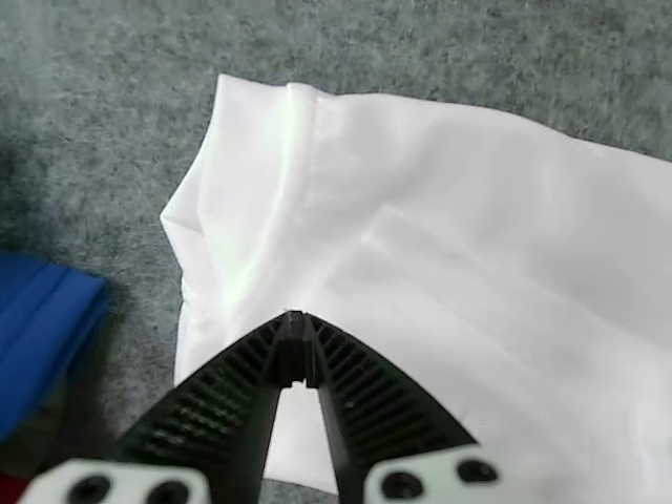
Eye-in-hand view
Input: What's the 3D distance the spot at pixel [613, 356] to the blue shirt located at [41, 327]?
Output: approximately 17.6 centimetres
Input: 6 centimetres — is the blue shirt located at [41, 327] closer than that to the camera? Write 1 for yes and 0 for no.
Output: 0
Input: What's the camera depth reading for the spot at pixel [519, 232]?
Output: approximately 15.4 centimetres
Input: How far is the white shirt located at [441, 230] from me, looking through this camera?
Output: approximately 15.2 centimetres
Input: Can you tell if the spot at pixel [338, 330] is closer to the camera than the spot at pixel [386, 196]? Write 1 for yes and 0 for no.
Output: 1
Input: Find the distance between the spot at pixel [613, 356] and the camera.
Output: approximately 16.3 centimetres
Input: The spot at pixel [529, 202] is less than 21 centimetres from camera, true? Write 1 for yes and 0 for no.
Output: 1
